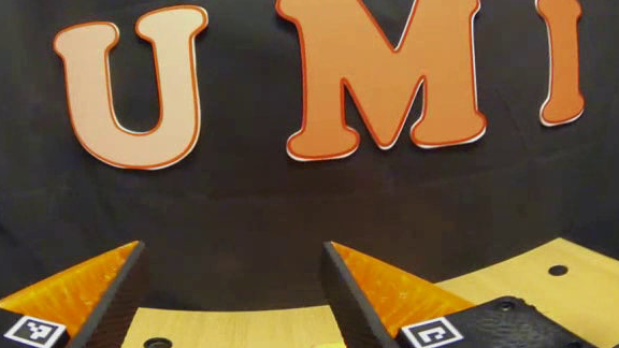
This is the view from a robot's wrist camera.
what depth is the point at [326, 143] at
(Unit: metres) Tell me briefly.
Around 0.579 metres.
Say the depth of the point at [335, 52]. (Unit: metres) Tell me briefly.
Roughly 0.525 metres.
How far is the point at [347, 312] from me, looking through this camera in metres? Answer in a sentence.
It's roughly 0.123 metres from the lens.
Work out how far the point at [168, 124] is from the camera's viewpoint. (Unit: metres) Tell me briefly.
Roughly 0.566 metres from the viewpoint.
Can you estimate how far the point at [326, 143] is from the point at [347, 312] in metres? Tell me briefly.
Around 0.471 metres.
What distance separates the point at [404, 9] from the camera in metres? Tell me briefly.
Around 0.509 metres.
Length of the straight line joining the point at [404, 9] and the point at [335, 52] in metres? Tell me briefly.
Best guess: 0.153 metres.
